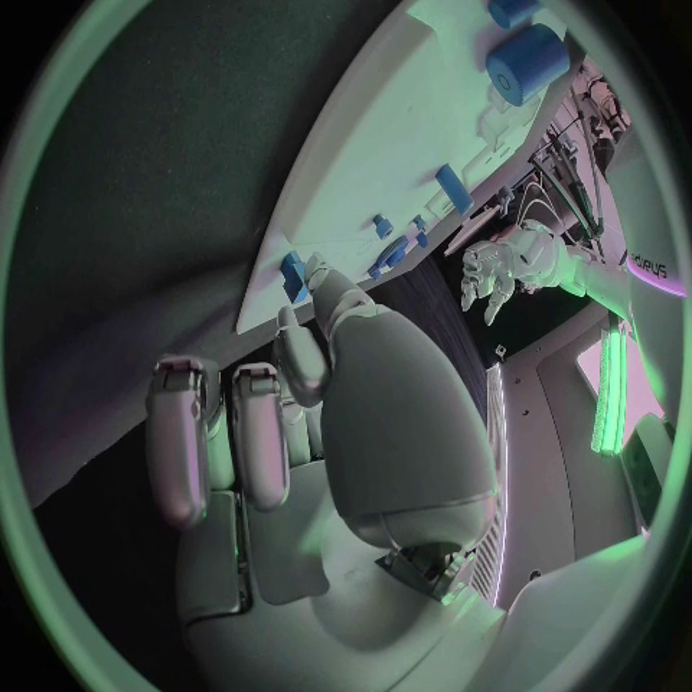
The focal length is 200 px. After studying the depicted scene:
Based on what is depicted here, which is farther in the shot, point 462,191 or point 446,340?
point 446,340

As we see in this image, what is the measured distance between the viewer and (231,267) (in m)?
0.11

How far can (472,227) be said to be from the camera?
129.1cm

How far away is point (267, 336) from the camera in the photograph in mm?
266

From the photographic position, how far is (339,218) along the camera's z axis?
0.367 feet

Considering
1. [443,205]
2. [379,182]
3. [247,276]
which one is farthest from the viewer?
[443,205]

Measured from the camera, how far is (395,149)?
0.264 feet

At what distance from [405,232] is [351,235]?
17.1 cm

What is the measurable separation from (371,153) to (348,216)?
0.04 meters

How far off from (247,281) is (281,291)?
0.05 meters

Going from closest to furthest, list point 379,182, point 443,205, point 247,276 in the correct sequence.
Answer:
point 379,182, point 247,276, point 443,205

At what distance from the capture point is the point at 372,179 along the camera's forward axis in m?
0.10

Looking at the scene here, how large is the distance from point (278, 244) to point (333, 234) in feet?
0.12

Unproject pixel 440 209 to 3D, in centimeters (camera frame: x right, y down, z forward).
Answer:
(15.2, -16.5, 24.5)

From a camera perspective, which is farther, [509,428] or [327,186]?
[509,428]

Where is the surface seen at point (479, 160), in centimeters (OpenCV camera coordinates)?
(17.3, -18.5, 16.4)

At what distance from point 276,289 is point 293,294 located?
1.75 inches

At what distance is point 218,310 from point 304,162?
108 millimetres

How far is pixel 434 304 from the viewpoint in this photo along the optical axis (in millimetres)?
1824

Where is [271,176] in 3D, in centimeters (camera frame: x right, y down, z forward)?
(-3.3, -6.5, 7.6)

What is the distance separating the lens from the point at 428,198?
0.19 meters

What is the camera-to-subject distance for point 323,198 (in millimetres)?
86

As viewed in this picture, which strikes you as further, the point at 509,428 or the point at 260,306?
the point at 509,428
